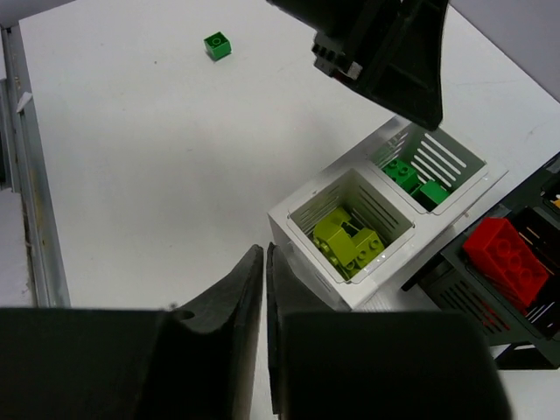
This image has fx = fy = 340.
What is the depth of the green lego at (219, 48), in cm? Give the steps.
Physical size: about 3.8 cm
Opposite edges: (212, 35), (224, 56)
Size in pixels = sqrt((224 - 212)^2 + (56 - 35)^2) = 24 px
Depth = focal length * physical size / size in pixels = 340 * 3.8 / 24 = 53.8 cm
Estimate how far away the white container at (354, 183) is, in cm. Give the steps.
Physical size: about 10.5 cm
Opposite edges: (342, 157), (424, 247)
Size in pixels = sqrt((424 - 342)^2 + (247 - 157)^2) = 122 px
Depth = focal length * physical size / size in pixels = 340 * 10.5 / 122 = 29.3 cm
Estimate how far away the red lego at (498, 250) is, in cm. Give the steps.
Physical size: about 6.8 cm
Opposite edges: (477, 228), (538, 291)
Size in pixels = sqrt((538 - 477)^2 + (291 - 228)^2) = 88 px
Depth = focal length * physical size / size in pixels = 340 * 6.8 / 88 = 26.3 cm
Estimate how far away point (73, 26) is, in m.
0.63
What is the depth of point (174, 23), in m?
0.61
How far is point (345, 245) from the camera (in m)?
0.30
